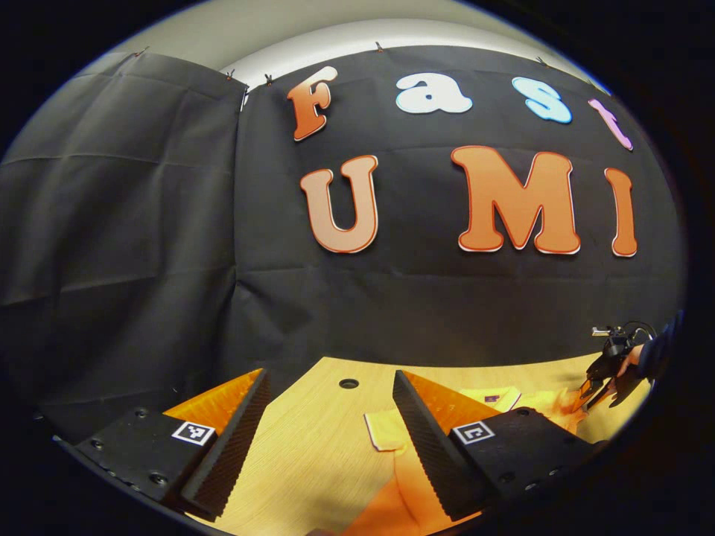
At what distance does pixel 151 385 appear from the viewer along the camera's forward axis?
462 millimetres

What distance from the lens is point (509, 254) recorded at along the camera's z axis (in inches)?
22.03

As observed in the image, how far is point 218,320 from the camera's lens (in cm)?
75.7

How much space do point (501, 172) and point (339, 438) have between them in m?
0.808

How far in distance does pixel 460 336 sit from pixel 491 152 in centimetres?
61.2

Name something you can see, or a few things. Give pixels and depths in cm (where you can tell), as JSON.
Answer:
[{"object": "booth wall", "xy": [153, 246], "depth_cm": 54.8}, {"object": "table", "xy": [307, 454]}]

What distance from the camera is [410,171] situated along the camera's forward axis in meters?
0.627

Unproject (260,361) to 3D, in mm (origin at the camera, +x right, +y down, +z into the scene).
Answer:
(-367, 412, 799)

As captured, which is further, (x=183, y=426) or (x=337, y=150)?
(x=337, y=150)

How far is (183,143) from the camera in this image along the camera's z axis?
2.016 ft

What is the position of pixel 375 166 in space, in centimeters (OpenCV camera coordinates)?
(6.0, -34.8, 66.1)

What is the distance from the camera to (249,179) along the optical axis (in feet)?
2.735

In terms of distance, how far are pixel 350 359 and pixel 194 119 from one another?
1281 mm

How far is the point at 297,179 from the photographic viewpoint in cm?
82.1

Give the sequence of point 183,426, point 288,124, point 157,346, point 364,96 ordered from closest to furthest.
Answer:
point 183,426 → point 157,346 → point 364,96 → point 288,124

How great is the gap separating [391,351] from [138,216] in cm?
97.0

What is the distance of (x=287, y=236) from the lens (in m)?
0.805

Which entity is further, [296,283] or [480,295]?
[296,283]
